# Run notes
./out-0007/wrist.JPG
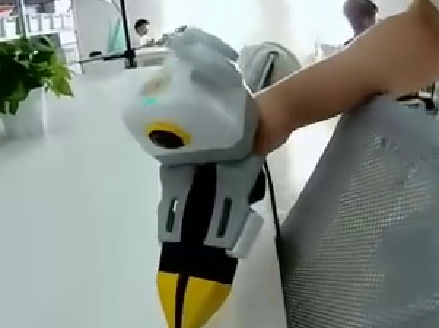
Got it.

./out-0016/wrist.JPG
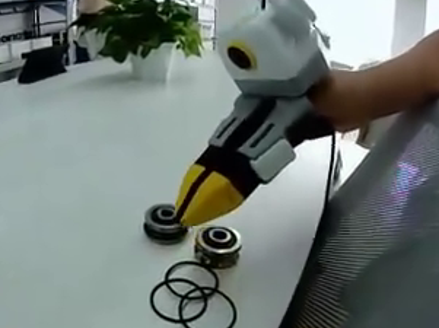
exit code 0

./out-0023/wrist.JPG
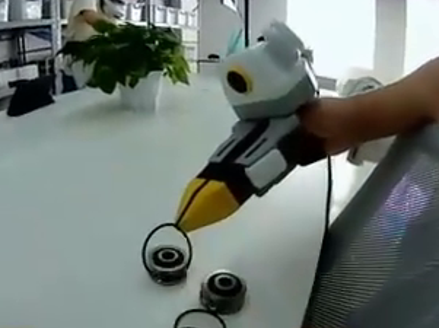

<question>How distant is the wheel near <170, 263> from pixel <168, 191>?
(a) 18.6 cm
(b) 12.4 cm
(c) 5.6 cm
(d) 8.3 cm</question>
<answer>(a)</answer>
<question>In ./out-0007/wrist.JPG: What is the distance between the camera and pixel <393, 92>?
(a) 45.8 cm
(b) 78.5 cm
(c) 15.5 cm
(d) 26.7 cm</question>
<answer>(d)</answer>
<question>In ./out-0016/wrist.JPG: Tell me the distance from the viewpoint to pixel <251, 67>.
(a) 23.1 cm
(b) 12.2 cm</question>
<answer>(a)</answer>
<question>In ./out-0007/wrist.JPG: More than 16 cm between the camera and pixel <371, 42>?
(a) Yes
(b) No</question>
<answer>(a)</answer>
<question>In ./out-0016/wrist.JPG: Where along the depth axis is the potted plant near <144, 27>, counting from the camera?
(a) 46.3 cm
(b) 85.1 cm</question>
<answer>(b)</answer>
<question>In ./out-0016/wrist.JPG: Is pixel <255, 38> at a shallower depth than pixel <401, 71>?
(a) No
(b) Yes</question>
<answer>(b)</answer>
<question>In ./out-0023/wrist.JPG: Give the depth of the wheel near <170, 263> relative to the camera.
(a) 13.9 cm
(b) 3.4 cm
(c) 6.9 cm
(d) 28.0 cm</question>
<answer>(d)</answer>
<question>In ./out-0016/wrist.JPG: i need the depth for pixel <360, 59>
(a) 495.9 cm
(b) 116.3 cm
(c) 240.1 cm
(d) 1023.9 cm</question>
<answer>(a)</answer>
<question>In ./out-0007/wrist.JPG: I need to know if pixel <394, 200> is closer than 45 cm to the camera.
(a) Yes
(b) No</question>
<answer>(a)</answer>
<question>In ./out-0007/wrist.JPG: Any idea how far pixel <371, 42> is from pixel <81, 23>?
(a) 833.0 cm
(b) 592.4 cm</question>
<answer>(b)</answer>
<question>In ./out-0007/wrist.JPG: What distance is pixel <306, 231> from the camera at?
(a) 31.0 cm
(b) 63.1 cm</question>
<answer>(a)</answer>
